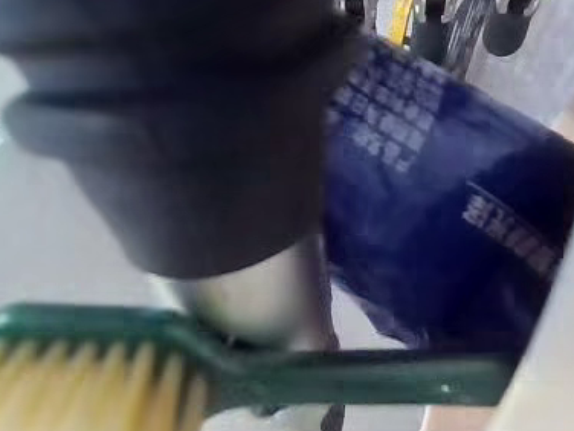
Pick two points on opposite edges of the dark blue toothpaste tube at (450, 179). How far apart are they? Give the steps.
True span ≈ 5.6 cm
Opposite edges: (376, 329), (491, 98)
Span in the image = √((491 - 376)² + (329 - 98)²) = 258 px
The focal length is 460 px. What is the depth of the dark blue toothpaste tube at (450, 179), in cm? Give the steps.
Distance from the camera = focal length × true span / span in the image = 460 × 5.6 / 258 = 10.0 cm
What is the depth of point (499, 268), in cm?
9.0
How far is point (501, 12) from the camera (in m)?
0.152
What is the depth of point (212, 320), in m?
0.071
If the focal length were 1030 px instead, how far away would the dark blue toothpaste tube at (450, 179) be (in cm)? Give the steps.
Distance from the camera = focal length × true span / span in the image = 1030 × 5.6 / 258 = 22.4 cm
